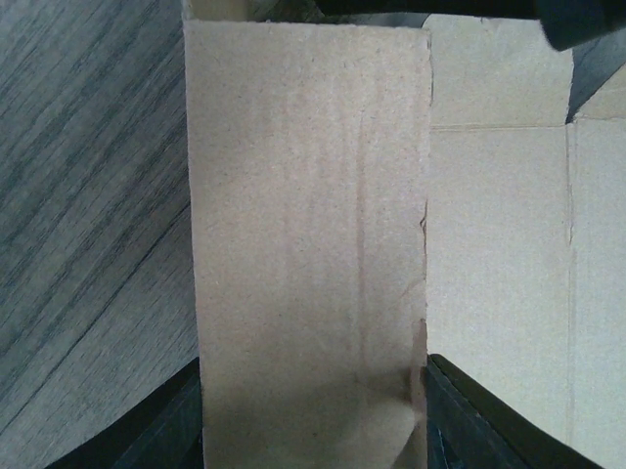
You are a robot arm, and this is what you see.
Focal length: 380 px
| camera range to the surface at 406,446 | 7.9 cm |
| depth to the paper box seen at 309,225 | 7.4 cm |
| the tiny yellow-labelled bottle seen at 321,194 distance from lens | not in the image |
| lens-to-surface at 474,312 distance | 17.0 cm |
